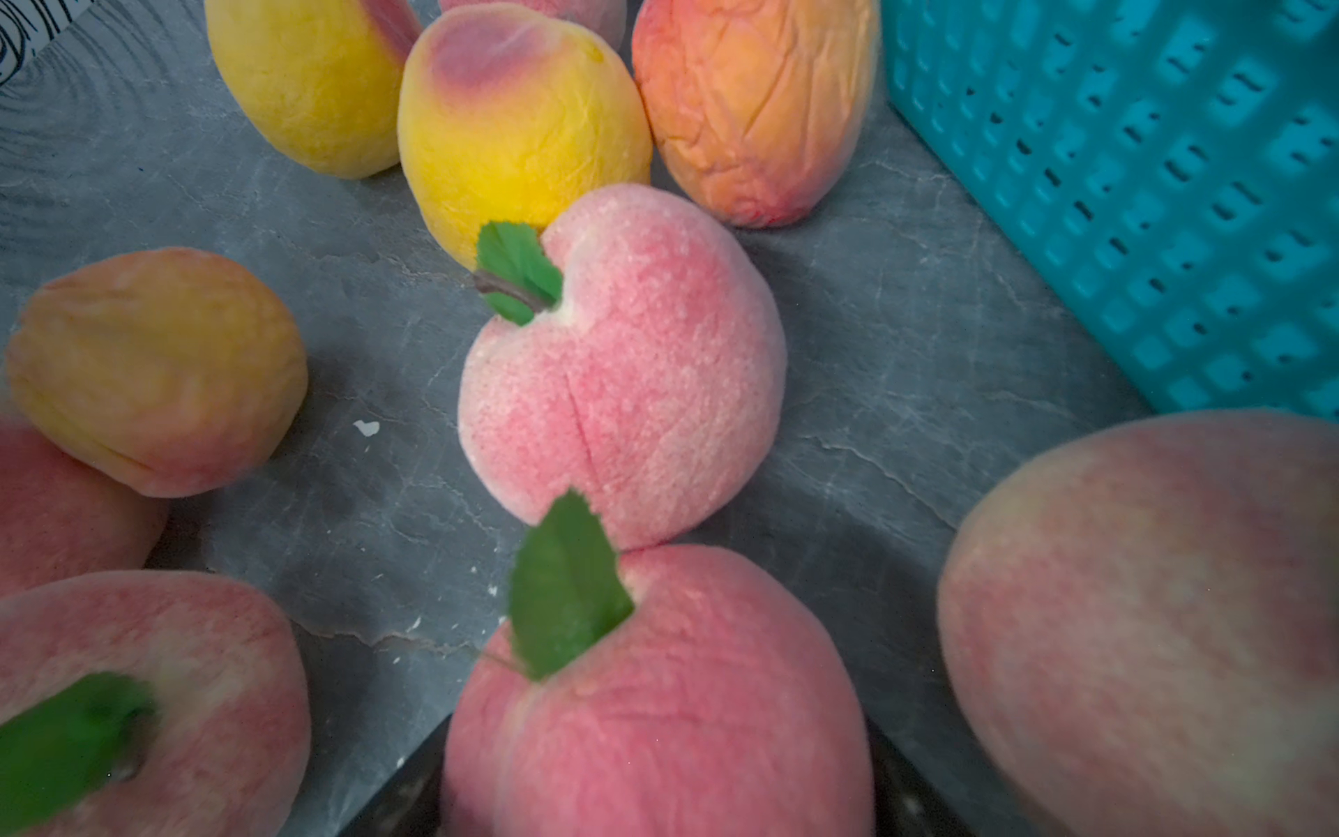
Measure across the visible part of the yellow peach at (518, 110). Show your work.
Actual size ~ 6.8 cm
Opposite edges: (403, 167), (621, 61)
Apparent size = sqrt((621 - 403)**2 + (167 - 61)**2) = 242 px
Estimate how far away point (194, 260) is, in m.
0.147
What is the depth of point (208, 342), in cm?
13.9
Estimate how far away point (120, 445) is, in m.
0.134
